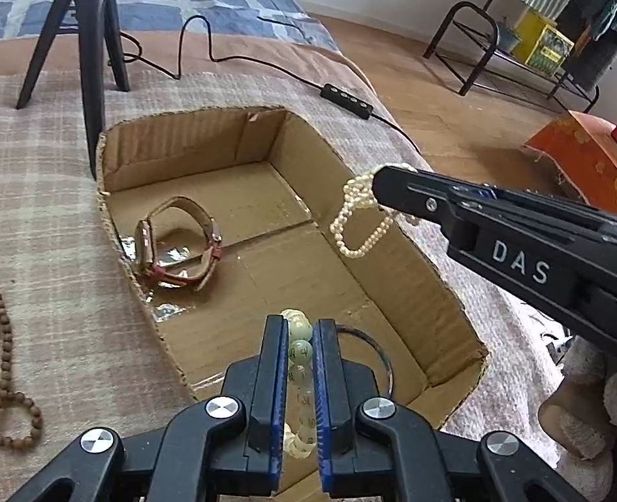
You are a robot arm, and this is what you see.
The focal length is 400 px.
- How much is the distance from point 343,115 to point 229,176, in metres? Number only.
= 0.206
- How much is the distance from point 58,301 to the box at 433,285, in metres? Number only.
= 0.252
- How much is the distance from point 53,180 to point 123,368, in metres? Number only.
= 0.166
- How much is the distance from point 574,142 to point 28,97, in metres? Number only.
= 1.681
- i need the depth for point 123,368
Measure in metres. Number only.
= 0.216
